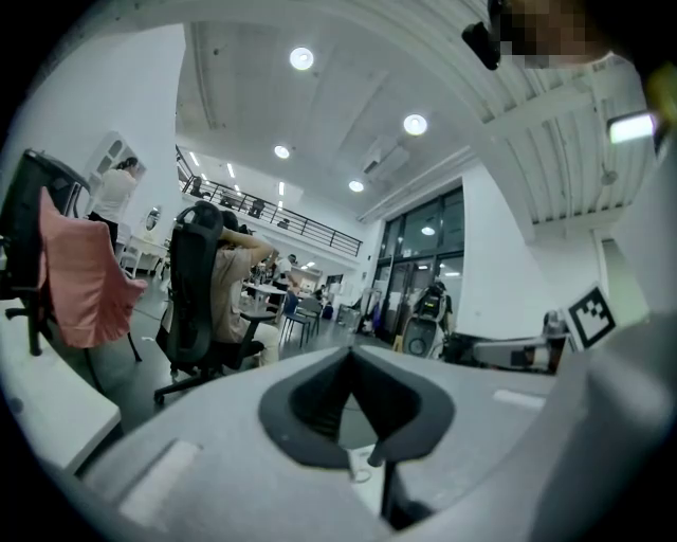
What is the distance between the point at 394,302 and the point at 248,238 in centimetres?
444.9

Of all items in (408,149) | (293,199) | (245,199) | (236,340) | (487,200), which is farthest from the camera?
(293,199)

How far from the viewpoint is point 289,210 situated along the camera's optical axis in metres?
6.21

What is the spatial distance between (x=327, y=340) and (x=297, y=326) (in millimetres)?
815

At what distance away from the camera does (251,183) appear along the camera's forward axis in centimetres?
633.6

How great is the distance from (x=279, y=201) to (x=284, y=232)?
7.436 ft

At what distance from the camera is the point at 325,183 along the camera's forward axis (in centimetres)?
618.6

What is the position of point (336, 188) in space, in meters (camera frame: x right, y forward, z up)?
(-0.436, 6.319, 3.303)

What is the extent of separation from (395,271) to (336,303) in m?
2.65

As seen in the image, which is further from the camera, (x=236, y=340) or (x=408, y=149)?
(x=408, y=149)

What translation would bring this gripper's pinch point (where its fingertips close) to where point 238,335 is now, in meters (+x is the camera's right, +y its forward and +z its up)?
(-0.643, 0.678, -0.342)

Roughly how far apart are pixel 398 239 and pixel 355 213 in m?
2.76

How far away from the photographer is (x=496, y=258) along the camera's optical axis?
221.3 centimetres

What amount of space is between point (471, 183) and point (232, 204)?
777.6 centimetres

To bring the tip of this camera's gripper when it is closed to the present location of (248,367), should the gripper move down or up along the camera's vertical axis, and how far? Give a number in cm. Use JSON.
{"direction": "down", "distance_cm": 92.7}

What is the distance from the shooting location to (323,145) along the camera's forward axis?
4.68m

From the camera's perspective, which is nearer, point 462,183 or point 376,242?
point 462,183

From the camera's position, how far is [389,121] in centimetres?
345.7

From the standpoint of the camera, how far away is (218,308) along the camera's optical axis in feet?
2.19

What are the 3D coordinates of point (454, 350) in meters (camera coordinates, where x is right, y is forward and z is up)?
(1.435, 1.770, -1.124)

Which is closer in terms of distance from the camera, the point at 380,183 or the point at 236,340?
the point at 236,340

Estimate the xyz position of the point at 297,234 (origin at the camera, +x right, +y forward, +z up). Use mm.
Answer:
(-1848, 5760, 1233)

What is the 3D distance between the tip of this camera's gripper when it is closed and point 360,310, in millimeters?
5441

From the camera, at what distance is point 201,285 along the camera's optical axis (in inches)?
21.98

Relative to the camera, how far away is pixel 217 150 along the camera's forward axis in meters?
4.70

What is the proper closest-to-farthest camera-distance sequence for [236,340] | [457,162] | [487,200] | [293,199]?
[236,340]
[487,200]
[457,162]
[293,199]

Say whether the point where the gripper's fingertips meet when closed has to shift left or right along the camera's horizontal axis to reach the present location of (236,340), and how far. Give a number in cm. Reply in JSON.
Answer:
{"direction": "left", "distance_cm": 64.6}
